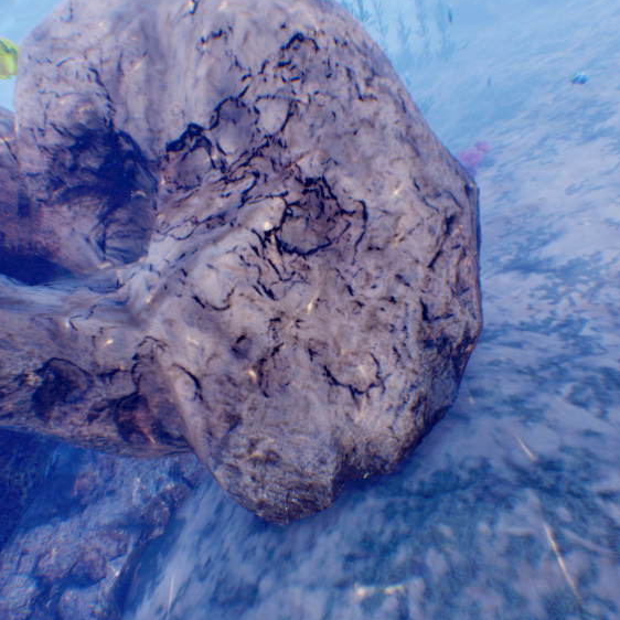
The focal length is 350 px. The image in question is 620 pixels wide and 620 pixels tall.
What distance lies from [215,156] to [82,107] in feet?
5.51

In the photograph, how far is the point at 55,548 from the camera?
523 cm

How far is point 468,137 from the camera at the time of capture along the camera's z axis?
43.6 ft

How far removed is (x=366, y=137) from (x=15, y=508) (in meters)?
6.60

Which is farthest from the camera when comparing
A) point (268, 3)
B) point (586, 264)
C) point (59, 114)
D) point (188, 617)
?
point (586, 264)

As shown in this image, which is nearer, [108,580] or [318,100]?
[318,100]

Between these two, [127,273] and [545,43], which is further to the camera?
[545,43]

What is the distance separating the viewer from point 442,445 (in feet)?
12.5

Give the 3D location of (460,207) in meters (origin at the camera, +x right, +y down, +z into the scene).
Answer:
(1.60, -1.08, 3.87)

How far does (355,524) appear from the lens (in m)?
3.40

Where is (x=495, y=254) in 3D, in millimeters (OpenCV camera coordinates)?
(3950, -1170, 7695)

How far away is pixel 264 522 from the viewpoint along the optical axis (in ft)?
12.7

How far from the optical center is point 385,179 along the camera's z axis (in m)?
3.58

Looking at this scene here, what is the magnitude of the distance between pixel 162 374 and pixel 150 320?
660 mm

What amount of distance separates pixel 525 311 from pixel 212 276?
5362mm

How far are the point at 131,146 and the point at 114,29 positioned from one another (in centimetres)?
126

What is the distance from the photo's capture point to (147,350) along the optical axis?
11.9ft

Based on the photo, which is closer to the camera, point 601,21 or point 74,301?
point 74,301

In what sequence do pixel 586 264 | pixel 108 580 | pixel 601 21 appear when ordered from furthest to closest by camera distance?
1. pixel 601 21
2. pixel 586 264
3. pixel 108 580

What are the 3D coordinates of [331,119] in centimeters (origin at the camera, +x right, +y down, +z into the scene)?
(21, -189, 360)

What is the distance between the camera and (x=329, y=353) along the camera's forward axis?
12.0 ft

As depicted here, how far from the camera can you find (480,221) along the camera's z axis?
28.8 ft

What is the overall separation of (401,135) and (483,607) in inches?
164
